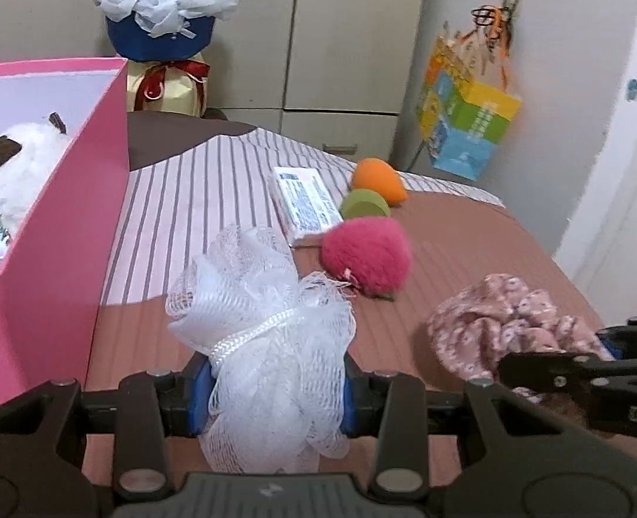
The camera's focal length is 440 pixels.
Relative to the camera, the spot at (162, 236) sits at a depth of 30.5cm.
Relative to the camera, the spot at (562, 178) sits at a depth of 65.7cm.
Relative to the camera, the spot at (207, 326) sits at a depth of 12.3cm.
